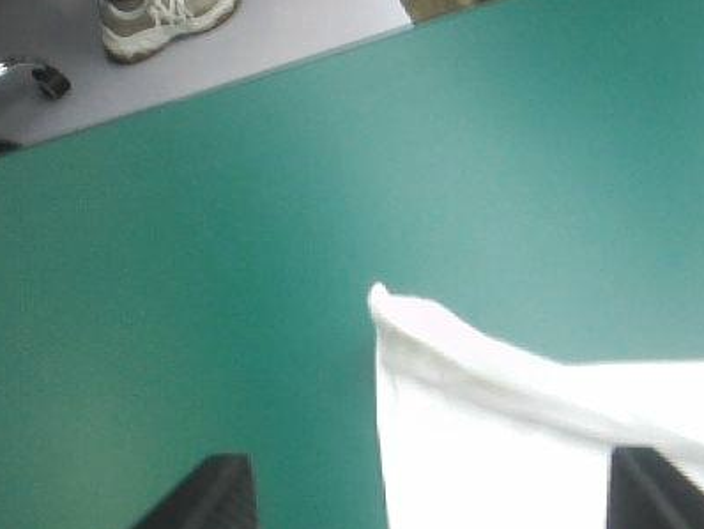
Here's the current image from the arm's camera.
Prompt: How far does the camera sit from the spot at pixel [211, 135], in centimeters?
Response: 47.2

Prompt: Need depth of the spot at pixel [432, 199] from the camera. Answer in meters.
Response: 0.411

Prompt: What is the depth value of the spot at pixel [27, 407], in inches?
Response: 15.9

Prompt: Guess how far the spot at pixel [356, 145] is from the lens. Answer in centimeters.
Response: 44.2

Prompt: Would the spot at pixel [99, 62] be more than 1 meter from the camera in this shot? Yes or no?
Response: yes

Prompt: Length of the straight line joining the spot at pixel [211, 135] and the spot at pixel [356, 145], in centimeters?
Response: 8.2

